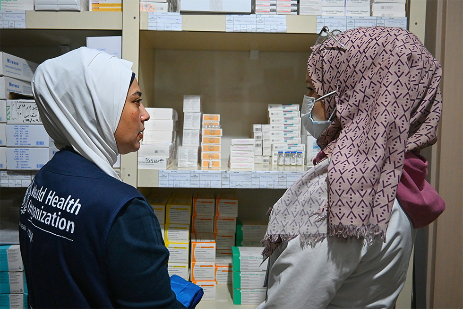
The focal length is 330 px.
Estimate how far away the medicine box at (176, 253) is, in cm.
167.7
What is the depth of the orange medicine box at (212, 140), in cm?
168.0
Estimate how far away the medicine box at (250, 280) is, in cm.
167.0
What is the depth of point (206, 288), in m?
1.693
